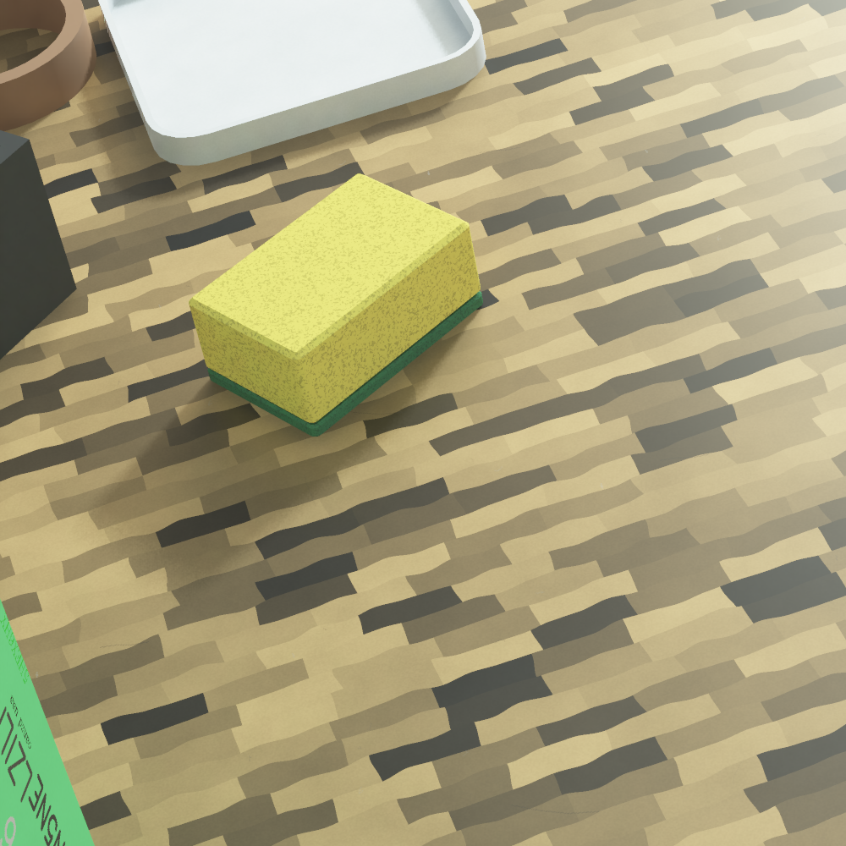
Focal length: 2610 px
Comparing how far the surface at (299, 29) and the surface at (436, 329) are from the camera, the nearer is the surface at (436, 329).
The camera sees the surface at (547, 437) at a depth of 37 inches.
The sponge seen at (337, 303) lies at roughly 38 inches from the camera.
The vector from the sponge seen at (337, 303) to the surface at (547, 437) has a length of 4 inches.
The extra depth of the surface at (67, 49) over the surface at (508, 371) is 7 inches.
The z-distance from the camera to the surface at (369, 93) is 44 inches.
